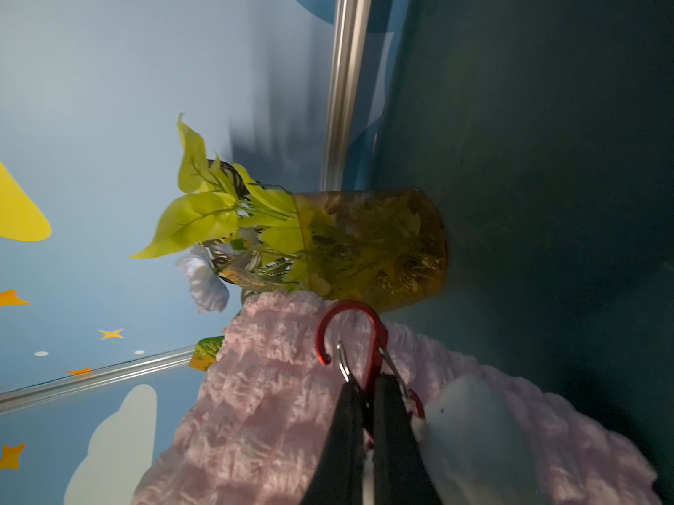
How far are the vase near [387, 245] and the surface at [69, 285] from each other?
Approx. 59.0 centimetres.

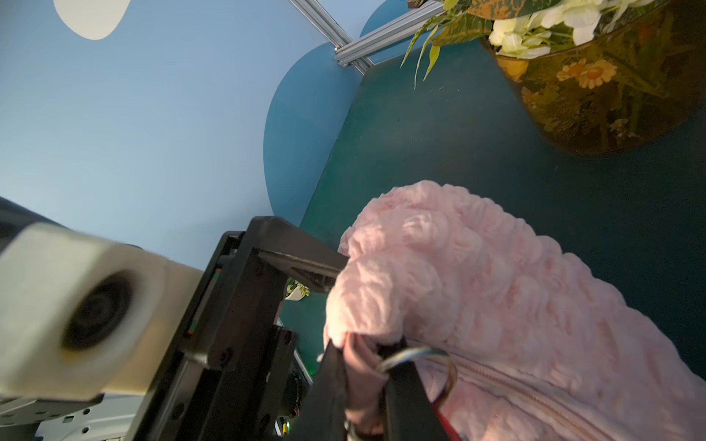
How far are the surface at [537, 37] and the surface at [131, 127] from each other?
Approx. 71.1 centimetres.

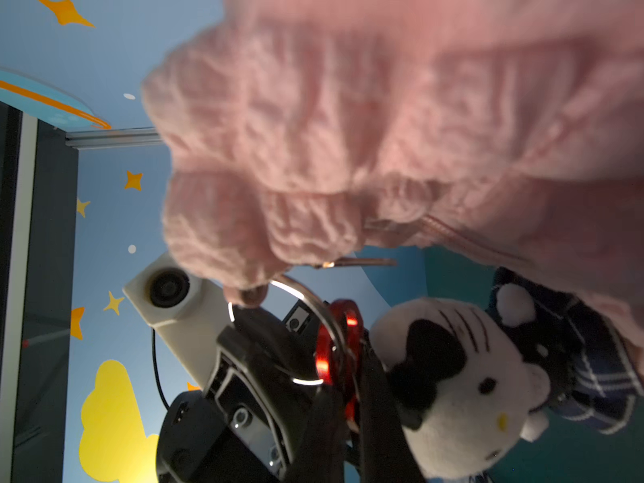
How far are the surface at [100, 100] and the surface at [129, 325] from each other?
Approx. 54.3 centimetres.

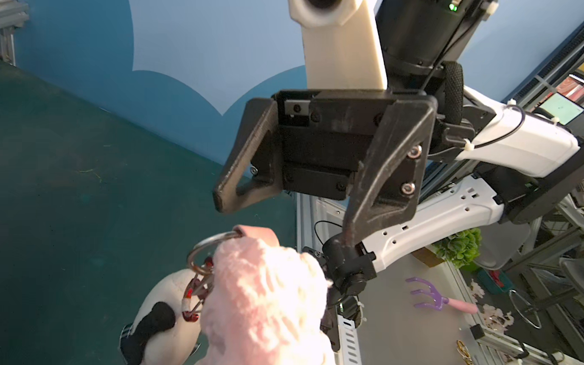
How far are the surface at [537, 186] and the surface at [258, 82] from each other?
Approx. 49.3 centimetres.

